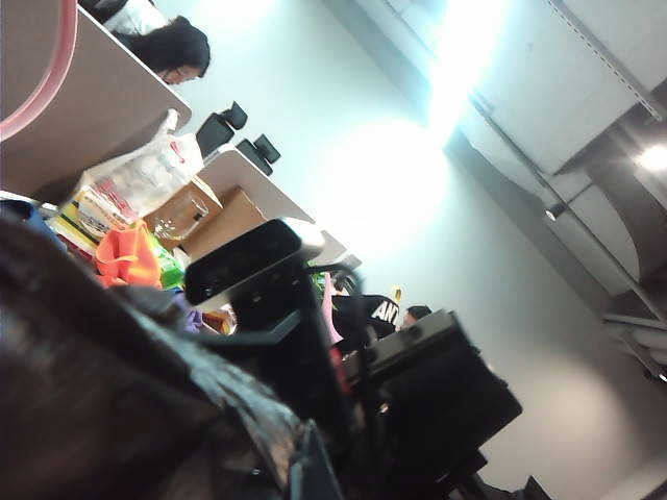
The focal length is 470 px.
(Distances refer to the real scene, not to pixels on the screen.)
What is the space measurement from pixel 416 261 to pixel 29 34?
13.778 feet

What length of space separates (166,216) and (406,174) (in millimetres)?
3916

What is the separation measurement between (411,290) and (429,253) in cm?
40.7

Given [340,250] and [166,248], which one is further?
[340,250]

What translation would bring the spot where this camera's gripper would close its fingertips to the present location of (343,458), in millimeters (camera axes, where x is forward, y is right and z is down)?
(111, 10, 52)

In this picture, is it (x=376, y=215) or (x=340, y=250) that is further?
(x=376, y=215)

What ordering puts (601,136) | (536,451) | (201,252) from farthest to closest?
(536,451)
(601,136)
(201,252)

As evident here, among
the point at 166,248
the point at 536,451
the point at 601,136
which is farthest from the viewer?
the point at 536,451

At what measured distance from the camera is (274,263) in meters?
0.24

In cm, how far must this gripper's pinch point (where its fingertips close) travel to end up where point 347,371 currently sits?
10.4

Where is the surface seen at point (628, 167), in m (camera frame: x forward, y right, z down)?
(3.350, 2.017, -0.593)

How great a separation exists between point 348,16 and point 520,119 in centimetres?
229.8

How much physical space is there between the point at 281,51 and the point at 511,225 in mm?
2897

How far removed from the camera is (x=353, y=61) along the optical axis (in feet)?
15.91

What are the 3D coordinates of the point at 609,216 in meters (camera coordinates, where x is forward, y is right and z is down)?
(3.753, 2.103, -0.277)

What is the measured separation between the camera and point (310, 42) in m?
4.85

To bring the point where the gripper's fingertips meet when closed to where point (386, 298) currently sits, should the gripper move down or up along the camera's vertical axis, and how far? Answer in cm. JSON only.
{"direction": "down", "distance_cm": 17.1}

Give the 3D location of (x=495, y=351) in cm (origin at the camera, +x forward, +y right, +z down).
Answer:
(455.4, 147.0, 96.4)

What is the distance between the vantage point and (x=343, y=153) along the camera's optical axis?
15.542 feet

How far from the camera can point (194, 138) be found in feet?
3.23

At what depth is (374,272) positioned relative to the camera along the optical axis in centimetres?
461.3

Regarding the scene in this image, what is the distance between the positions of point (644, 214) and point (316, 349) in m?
4.13

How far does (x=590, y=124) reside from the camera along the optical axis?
3047 millimetres

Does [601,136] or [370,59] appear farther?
[370,59]

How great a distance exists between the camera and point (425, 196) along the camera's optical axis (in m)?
4.72

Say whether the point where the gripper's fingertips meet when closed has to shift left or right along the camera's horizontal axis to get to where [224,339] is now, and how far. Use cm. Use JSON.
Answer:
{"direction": "left", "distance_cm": 3.5}

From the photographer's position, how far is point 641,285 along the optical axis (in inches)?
154.65
